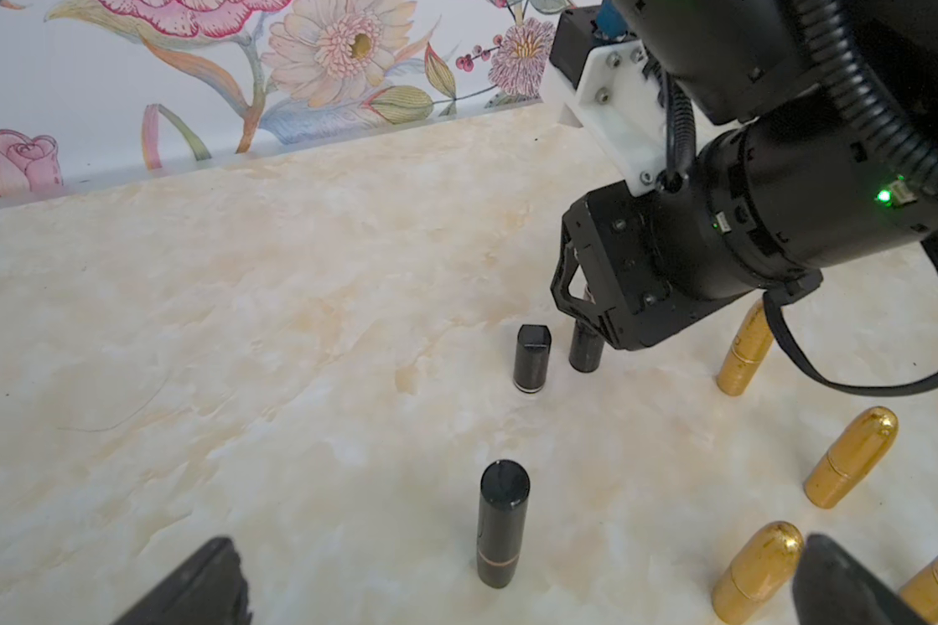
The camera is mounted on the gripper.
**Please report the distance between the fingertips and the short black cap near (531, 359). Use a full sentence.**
The straight-line distance between the gripper tips and the short black cap near (531, 359) is 9.2 inches.

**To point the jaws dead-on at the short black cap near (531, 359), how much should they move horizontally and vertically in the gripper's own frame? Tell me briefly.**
It's 0.2 inches right and 4.5 inches down.

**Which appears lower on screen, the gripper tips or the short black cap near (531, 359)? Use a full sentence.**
The gripper tips are lower in the picture.

